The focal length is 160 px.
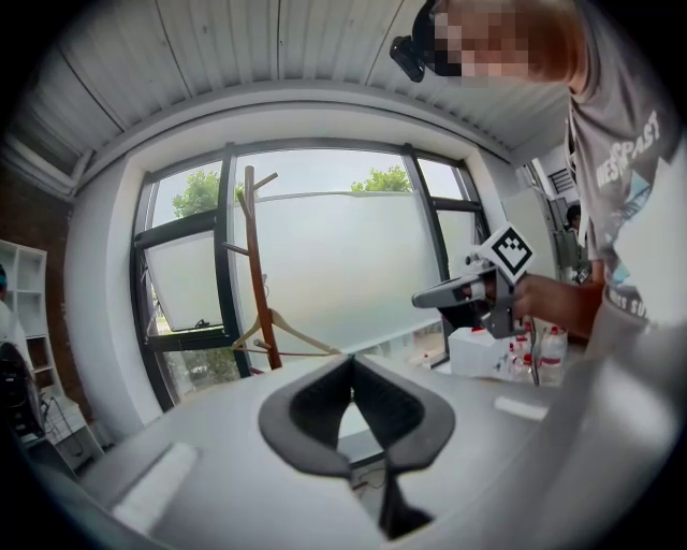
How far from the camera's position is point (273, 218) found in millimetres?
1112

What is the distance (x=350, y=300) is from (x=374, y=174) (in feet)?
3.81

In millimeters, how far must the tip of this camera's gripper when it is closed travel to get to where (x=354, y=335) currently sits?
1140

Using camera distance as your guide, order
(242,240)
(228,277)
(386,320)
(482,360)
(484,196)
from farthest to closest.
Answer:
(484,196)
(386,320)
(242,240)
(228,277)
(482,360)

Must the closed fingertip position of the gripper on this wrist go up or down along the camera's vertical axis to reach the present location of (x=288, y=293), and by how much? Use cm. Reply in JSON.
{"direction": "down", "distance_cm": 8.0}

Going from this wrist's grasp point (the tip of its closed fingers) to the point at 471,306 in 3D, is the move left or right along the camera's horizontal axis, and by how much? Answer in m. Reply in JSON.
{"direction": "right", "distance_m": 0.193}

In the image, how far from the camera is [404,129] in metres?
1.16

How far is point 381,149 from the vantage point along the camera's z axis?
1.34 meters

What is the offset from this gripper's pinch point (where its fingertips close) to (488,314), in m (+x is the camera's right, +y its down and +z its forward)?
(0.208, 0.006, 0.084)

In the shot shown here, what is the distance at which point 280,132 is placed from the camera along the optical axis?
3.419ft

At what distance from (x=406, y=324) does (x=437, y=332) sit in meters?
0.41

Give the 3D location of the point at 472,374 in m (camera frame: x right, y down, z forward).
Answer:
(0.742, 0.582, 0.715)

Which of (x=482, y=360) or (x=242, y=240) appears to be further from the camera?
(x=242, y=240)

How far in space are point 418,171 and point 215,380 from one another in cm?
256.0

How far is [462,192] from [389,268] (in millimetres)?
1548

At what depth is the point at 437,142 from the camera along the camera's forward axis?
1313mm

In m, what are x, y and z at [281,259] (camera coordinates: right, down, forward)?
(-0.456, -0.110, 1.107)

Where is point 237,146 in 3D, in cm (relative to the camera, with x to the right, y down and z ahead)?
(-93.8, -111.6, 103.3)

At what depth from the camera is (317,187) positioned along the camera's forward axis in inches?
48.46

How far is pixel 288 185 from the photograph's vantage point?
3.877 feet

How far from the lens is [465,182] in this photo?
1617mm

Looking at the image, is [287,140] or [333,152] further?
[333,152]

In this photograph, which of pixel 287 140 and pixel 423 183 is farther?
pixel 423 183

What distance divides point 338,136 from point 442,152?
48.76 inches

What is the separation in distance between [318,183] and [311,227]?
1.362 feet

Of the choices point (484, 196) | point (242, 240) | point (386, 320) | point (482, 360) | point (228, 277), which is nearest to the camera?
point (482, 360)

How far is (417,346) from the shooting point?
1323mm
